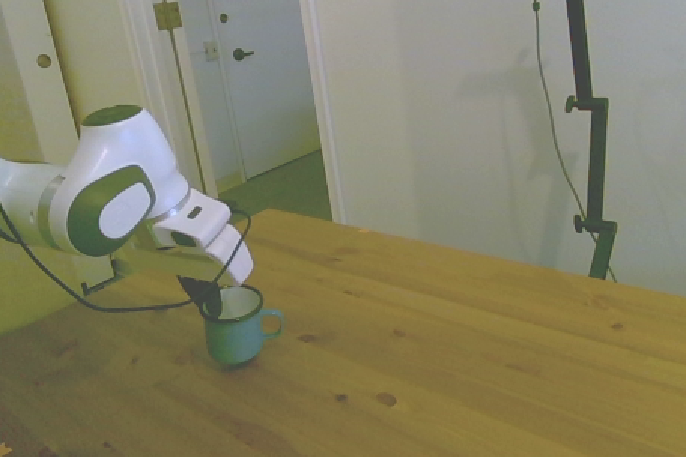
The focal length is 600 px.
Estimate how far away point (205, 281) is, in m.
0.814
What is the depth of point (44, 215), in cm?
62.7
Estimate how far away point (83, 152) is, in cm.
65.2
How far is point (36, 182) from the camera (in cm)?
65.3
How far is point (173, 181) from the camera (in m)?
0.730
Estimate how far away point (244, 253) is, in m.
0.764
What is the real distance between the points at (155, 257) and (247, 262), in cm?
14.0
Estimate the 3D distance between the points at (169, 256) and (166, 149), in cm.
16.5
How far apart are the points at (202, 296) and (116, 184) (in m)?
0.263
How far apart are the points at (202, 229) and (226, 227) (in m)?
0.040
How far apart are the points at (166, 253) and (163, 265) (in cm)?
3.2
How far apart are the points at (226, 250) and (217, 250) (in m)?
0.013
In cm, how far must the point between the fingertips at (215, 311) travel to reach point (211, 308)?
2.7
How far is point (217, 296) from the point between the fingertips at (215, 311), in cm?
3.4
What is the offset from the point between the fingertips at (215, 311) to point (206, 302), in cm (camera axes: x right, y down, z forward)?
-0.6, -2.1, -2.9
